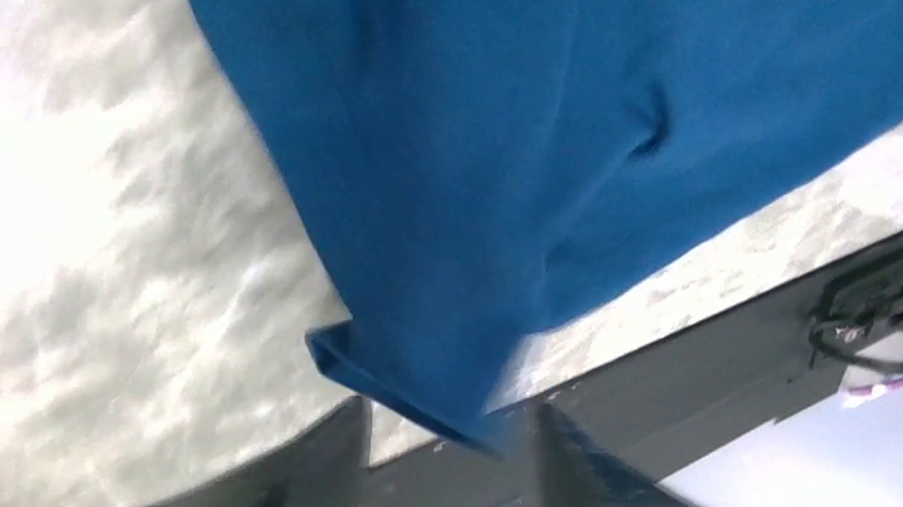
Tell me the distance from the camera to the blue cloth at (500, 150).
1: 10 cm
2: 20 cm
Answer: 2: 20 cm
The blue cloth at (500, 150) sits on which side of the fingers, left or right?
1: left
2: right
Answer: 2: right
